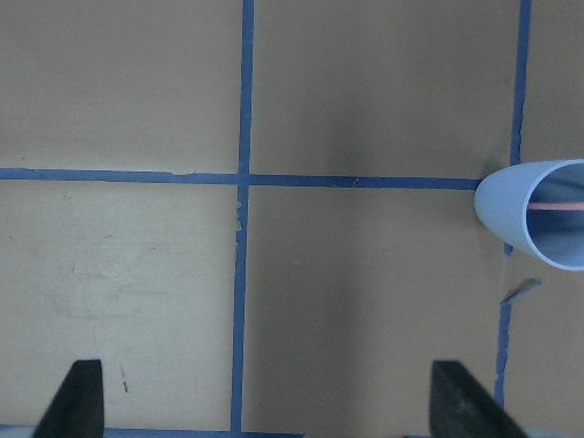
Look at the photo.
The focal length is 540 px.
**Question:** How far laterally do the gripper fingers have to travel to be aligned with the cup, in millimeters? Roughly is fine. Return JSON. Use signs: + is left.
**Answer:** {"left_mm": -267}

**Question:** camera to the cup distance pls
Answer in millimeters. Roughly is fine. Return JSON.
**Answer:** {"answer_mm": 474}

